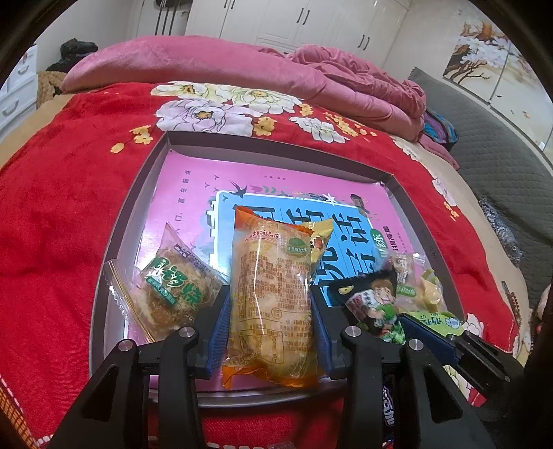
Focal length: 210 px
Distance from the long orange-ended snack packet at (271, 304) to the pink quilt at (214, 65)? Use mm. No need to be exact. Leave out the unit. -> 537
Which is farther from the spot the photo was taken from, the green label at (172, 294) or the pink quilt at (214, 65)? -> pink quilt
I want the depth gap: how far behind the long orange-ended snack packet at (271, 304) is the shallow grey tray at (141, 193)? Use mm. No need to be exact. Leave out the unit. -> 49
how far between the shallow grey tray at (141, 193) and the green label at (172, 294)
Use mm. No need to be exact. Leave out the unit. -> 99
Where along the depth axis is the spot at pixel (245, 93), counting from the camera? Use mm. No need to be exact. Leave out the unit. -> 371
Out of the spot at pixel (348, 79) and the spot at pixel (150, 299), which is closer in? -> spot at pixel (150, 299)
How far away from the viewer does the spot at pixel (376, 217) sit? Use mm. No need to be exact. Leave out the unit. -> 240
